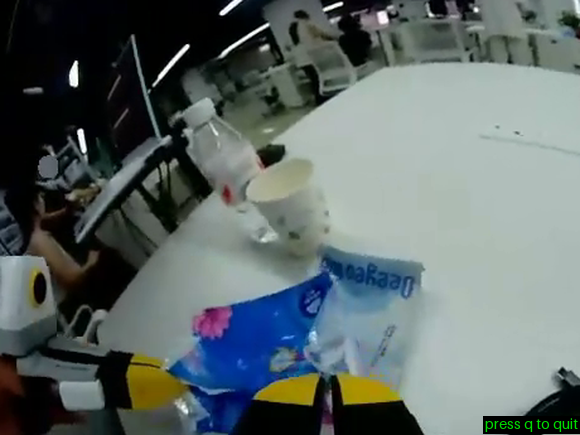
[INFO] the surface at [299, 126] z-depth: 0.63 meters
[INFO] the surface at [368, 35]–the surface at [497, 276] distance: 3.12 meters
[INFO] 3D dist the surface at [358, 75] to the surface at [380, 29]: 0.93 meters
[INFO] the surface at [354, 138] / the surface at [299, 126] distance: 0.22 meters
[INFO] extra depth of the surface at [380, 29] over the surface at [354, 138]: 2.09 meters
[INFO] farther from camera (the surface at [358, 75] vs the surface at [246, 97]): the surface at [246, 97]
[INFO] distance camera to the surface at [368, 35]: 2.37 meters
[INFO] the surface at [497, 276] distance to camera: 0.16 meters
